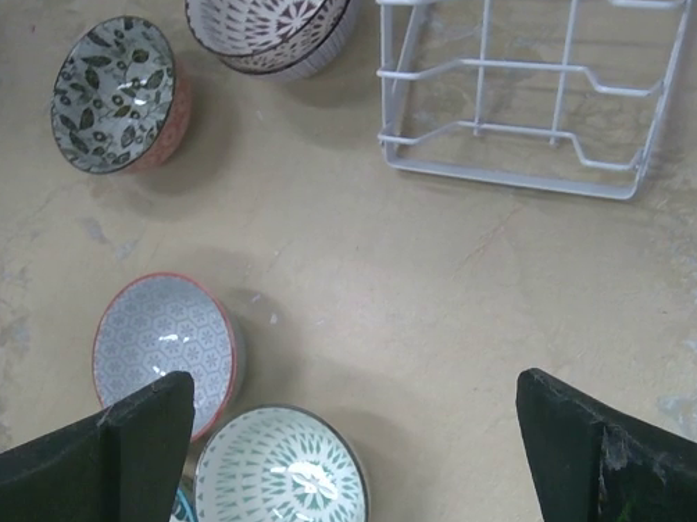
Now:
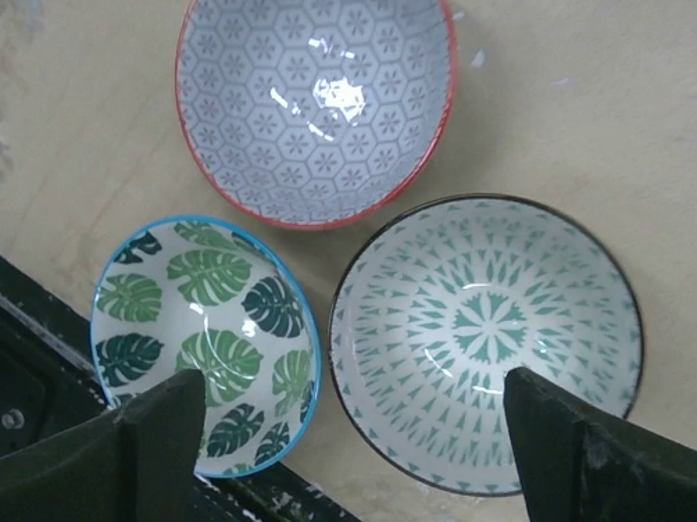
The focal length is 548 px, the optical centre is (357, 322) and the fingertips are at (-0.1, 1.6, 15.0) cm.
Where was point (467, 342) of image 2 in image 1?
[303, 498]
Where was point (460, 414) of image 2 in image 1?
out of view
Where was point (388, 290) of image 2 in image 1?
[237, 474]
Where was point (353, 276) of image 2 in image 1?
[202, 471]
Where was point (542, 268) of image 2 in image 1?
[328, 438]
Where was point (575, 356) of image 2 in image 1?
[361, 492]
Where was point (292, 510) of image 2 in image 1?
out of view
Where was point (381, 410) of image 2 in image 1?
out of view
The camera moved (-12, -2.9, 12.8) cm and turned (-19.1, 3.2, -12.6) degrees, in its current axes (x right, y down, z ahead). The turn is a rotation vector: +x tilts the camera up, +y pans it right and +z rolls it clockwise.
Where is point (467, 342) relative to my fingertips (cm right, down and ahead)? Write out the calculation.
Match in image 1: (303, 498)
Lens distortion: small
Without the rotation = (303, 498) rotated by (19.1, -3.2, 12.6) degrees = (259, 293)
Shift in x = 259 - 467 = -208 px
Pixels from centre = 259 - 357 = -98 px
Depth = (focal length × move right - pixels from centre × move ahead) / shift = (548 × (-12) - (-98) × 12.8) / (-208) = (-6576 - (-1254.4)) / (-208) = -5321.6 / (-208) = 25.6 cm
Right of the camera = (x - centre x) × depth / focal length = (467 - 357) × 25.6 / 548 = 5.1 cm
Down from the camera = (y - centre y) × depth / focal length = (342 - 322) × 25.6 / 548 = 0.9 cm
Offset = (right, down, depth) - fingertips = (5.1, 0.9, 25.6) - (-0.1, 1.6, 15.0) = (5.2, -0.7, 10.6) cm
Is that point where the fingertips would close? no
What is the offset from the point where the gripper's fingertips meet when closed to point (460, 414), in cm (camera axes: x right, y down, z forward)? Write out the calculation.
Match in image 1: out of view, so can't triangulate
Depth ≈ 24.9 cm
Right of the camera = (x - centre x) × depth / focal length = (460 - 357) × 24.9 / 548 = 4.7 cm
Down from the camera = (y - centre y) × depth / focal length = (414 - 322) × 24.9 / 548 = 4.2 cm
Offset = (right, down, depth) - fingertips = (4.7, 4.2, 24.9) - (-0.1, 1.6, 15.0) = (4.8, 2.6, 9.9) cm
Is that point where the fingertips would close? no
